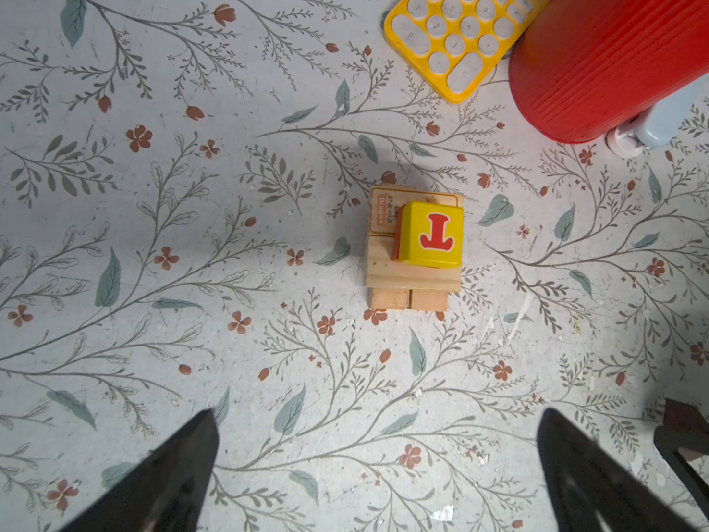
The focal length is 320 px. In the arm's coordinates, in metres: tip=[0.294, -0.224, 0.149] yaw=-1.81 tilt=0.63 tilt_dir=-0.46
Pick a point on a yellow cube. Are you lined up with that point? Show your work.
Yellow cube: pixel (429, 234)
Where the gripper would land if lowered straight down: (341, 352)
Gap right in the picture ≈ 0.039 m
Gap up in the picture ≈ 0.065 m
Picture right, in the arm's axes = (cos(yaw), sin(yaw)) = (cos(-1.81), sin(-1.81)) = (-0.237, -0.972)
Picture up, in the arm's axes = (-sin(yaw), cos(yaw)) = (0.972, -0.237)
Move = gap right · picture right + gap up · picture up = 0.039 · (-0.237, -0.972) + 0.065 · (0.972, -0.237) = (0.054, -0.053) m
Goal = tip + move = (0.294, -0.224) + (0.054, -0.053) = (0.348, -0.277) m
Distance to move = √(0.054² + (-0.053)²) = 0.076 m
Lined up (within 0.02 m)? 0.076 ≥ 0.02, so no
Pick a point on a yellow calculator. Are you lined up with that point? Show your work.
Yellow calculator: pixel (468, 10)
Where the gripper would land if lowered straight down: (341, 352)
Gap right in the picture ≈ 0.096 m
Gap up in the picture ≈ 0.247 m
Picture right, in the arm's axes = (cos(yaw), sin(yaw)) = (cos(-1.81), sin(-1.81)) = (-0.237, -0.972)
Picture up, in the arm's axes = (-sin(yaw), cos(yaw)) = (0.972, -0.237)
Move = gap right · picture right + gap up · picture up = 0.096 · (-0.237, -0.972) + 0.247 · (0.972, -0.237) = (0.217, -0.152) m
Goal = tip + move = (0.294, -0.224) + (0.217, -0.152) = (0.511, -0.376) m
Distance to move = √(0.217² + (-0.152)²) = 0.265 m
Lined up (within 0.02 m)? 0.265 ≥ 0.02, so no
